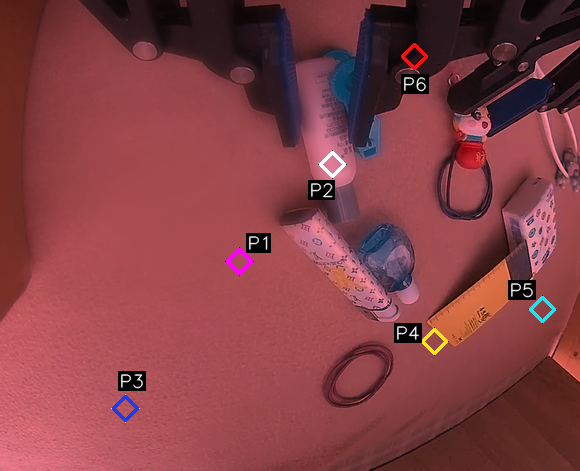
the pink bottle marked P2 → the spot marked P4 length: 17 cm
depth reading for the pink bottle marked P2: 13 cm
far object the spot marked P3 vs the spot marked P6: the spot marked P3
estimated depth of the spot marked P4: 22 cm
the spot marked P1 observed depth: 14 cm
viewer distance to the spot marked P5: 31 cm
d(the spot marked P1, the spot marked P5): 39 cm
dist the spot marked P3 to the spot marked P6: 20 cm
